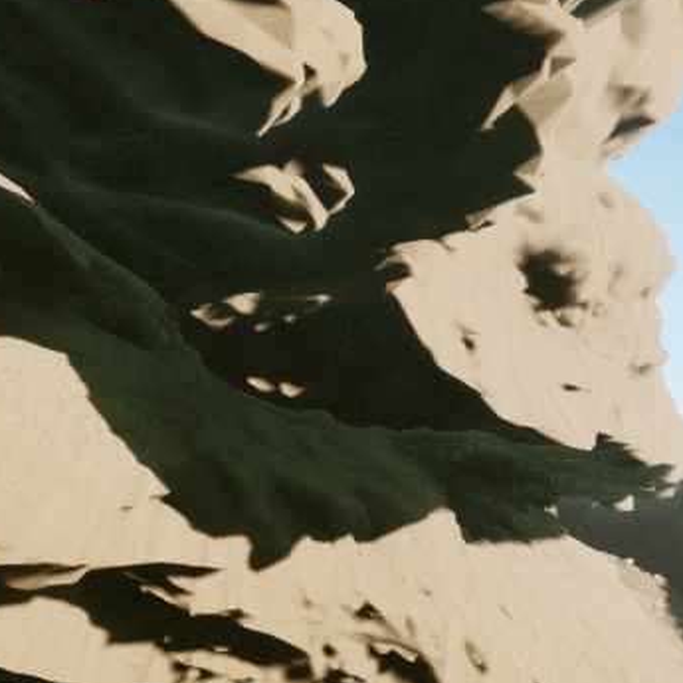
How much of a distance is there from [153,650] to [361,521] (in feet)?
21.8

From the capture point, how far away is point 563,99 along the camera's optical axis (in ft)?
54.9

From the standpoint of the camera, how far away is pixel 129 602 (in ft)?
48.0

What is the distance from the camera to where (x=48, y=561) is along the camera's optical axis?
1169 cm

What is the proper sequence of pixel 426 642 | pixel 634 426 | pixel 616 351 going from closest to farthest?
pixel 426 642
pixel 634 426
pixel 616 351

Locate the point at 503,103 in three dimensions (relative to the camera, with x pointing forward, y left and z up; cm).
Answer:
(1595, -416, 620)

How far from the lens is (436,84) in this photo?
15.5 m

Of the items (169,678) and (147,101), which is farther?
(169,678)

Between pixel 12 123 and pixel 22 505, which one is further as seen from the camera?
pixel 12 123

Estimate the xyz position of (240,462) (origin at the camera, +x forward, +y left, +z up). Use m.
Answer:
(17.96, 2.84, -3.15)

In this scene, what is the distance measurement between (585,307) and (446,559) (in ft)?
30.0

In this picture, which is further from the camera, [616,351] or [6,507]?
[616,351]

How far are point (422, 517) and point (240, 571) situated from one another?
24.3ft

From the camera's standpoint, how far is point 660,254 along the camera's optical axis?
77.9ft

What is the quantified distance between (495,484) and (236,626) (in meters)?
20.1

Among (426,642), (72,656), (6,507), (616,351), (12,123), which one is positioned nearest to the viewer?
(6,507)

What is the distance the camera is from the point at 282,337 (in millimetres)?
17186

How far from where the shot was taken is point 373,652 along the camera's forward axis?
17285 millimetres

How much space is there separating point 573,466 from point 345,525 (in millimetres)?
13714

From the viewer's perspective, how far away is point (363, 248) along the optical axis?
1995 cm

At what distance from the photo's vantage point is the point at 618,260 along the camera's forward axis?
22.3 metres

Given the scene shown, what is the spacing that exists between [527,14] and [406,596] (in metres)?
15.0

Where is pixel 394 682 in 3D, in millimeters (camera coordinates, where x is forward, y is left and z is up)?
(17390, -1202, -8167)
